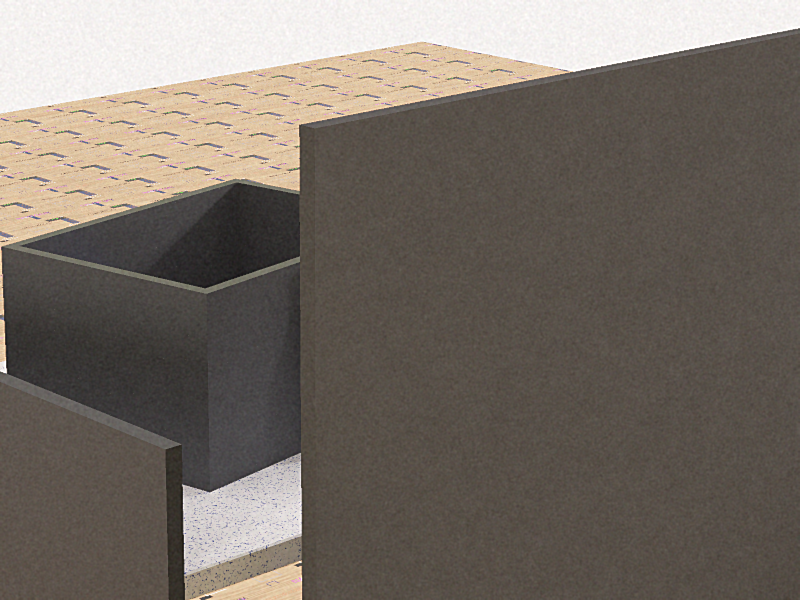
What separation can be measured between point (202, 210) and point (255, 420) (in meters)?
0.401

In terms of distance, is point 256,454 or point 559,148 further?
point 256,454

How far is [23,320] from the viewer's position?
2.688 metres

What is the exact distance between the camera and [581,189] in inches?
91.77

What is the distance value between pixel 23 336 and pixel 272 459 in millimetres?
312

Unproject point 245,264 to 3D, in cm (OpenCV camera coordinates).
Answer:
(-19.1, -4.4, 299.4)

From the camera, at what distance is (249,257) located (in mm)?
2987

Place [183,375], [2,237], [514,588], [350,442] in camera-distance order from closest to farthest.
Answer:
[350,442]
[514,588]
[183,375]
[2,237]

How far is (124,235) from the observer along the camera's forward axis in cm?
282.3

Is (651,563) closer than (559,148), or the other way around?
(559,148)

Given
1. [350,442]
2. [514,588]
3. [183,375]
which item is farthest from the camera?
[183,375]

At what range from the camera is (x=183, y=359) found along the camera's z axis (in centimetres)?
255.3

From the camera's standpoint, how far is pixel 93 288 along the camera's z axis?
261.0 centimetres

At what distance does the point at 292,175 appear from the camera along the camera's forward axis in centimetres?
716.3

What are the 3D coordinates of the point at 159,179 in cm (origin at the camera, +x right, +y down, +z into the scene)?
(-70.5, -35.3, 710.5)

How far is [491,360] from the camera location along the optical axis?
2293 mm

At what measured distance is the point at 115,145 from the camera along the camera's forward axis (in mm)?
7523

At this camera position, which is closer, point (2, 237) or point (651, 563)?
point (651, 563)

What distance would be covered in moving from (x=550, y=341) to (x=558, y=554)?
22.9 centimetres

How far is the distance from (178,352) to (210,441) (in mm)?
100

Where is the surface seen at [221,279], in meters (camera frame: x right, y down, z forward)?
(-0.219, -0.025, 2.981)

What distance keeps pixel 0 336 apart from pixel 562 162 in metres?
3.512

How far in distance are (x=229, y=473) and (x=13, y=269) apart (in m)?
0.339
